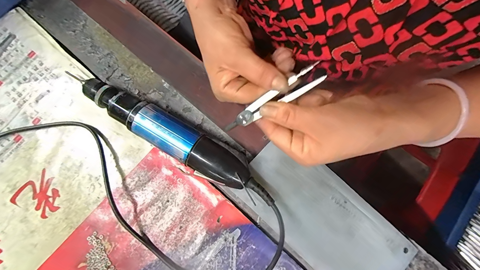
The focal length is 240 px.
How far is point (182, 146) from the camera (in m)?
0.250
